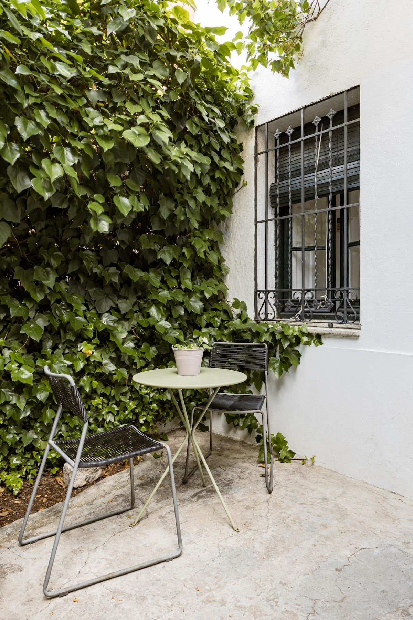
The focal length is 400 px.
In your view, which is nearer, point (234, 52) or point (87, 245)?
point (87, 245)

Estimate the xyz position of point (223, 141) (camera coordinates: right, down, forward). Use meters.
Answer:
(0.15, -1.45, 3.42)

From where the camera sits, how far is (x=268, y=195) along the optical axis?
3521mm

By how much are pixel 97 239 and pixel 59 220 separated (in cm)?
31

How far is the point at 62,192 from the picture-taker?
252 cm

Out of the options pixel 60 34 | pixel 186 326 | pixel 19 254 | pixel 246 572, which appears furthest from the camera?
pixel 186 326

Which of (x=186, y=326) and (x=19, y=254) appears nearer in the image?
(x=19, y=254)

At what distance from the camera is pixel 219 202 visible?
3537 mm

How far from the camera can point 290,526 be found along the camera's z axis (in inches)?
82.9

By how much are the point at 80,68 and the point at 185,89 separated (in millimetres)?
855

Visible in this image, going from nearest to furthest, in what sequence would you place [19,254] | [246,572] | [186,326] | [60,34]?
[246,572] < [60,34] < [19,254] < [186,326]

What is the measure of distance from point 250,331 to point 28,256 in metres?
1.77

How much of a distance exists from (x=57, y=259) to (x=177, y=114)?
1420 millimetres

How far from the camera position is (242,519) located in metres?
2.18

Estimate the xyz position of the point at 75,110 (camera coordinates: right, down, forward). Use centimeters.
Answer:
(-77, -118, 233)

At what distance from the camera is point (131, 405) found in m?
2.96

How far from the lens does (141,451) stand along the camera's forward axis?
73.5 inches

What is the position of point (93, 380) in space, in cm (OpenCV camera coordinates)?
(-79, 49, 274)

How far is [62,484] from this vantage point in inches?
104

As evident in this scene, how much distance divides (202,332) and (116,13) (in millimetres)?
2240

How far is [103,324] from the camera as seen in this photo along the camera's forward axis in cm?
276

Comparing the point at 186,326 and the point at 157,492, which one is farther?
the point at 186,326

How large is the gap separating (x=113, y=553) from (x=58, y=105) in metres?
2.37
